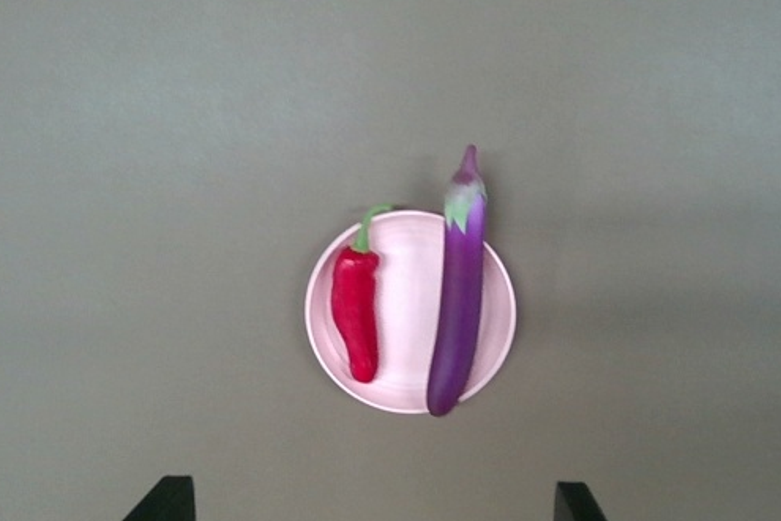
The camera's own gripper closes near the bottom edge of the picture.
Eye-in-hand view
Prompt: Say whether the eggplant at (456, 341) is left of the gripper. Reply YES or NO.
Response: NO

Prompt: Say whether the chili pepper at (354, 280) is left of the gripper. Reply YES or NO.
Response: YES

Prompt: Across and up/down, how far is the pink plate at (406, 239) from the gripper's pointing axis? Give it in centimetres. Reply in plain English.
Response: In the tool frame, pointing the fingers straight at the pink plate at (406, 239) calls for a shift of 0.3 cm right and 7.0 cm up.

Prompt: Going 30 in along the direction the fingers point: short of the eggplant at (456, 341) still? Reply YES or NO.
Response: NO

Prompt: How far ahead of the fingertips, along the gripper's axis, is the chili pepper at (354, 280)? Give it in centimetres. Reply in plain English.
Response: Projected onto the approach axis, the distance from the fingertips to the chili pepper at (354, 280) comes to 39.6 cm.

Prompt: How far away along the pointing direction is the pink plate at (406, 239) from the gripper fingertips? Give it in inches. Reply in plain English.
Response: Depth-wise, along the approach, the pink plate at (406, 239) lies in front of the fingers by 16.9 in.

